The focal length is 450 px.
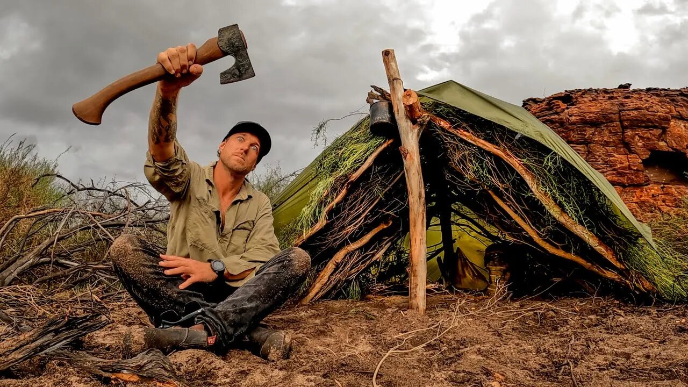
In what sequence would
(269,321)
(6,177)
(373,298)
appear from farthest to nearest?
(6,177) → (373,298) → (269,321)

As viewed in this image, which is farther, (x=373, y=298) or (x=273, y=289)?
(x=373, y=298)

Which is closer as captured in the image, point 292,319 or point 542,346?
point 542,346

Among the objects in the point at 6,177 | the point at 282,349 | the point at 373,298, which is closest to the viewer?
the point at 282,349

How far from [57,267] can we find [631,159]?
8918mm

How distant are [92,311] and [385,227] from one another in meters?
2.27

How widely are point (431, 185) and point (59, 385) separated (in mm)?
3102

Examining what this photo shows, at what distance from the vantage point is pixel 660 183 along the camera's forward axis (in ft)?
27.0

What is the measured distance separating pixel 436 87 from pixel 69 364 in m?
3.11

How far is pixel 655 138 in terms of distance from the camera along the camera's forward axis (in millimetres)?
8172

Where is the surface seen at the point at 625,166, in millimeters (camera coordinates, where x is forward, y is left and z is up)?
(8164, -5125, 493)

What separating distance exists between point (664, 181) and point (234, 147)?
8591 mm

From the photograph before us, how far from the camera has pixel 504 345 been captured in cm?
249

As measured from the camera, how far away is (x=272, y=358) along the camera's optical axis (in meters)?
2.18

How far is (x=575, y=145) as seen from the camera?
8383 millimetres

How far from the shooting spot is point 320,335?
2715mm

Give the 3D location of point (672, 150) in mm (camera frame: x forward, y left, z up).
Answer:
(8180, -5976, 778)

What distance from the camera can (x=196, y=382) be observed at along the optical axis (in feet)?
6.07

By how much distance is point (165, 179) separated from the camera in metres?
2.42

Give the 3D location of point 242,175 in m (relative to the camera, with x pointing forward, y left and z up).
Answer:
(2.77, 0.63, 0.11)

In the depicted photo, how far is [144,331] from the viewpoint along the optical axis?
6.49 feet

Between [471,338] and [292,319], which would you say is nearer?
[471,338]

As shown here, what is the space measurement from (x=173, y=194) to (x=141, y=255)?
0.39m
